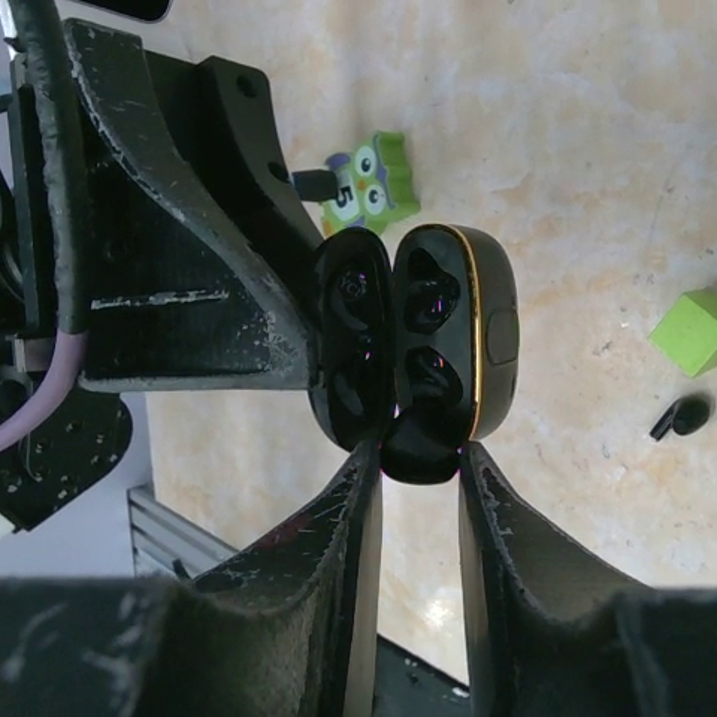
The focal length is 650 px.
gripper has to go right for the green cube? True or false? True.
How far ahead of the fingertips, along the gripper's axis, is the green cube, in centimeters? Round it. Around 9 cm.
